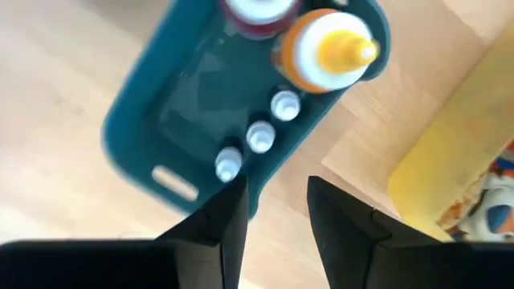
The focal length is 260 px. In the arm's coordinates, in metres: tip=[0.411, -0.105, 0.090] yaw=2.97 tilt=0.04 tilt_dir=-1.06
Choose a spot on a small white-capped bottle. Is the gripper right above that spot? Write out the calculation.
Small white-capped bottle: pixel (286, 105)
Going straight down, the gripper lands at: (275, 141)
Gap right in the picture ≈ 0.006 m
Gap up in the picture ≈ 0.023 m
Picture right, in the arm's axes = (cos(yaw), sin(yaw)) = (cos(2.97), sin(2.97)) = (-0.985, 0.171)
Picture up, in the arm's axes = (-sin(yaw), cos(yaw)) = (-0.171, -0.985)
Move = gap right · picture right + gap up · picture up = 0.006 · (-0.985, 0.171) + 0.023 · (-0.171, -0.985) = (-0.010, -0.022) m
New position = tip + move = (0.411, -0.105) + (-0.010, -0.022) = (0.401, -0.127) m
Length of the move = √((-0.010)² + (-0.022)²) = 0.024 m
Lined up (within 0.02 m)? 0.024 ≥ 0.02, so no
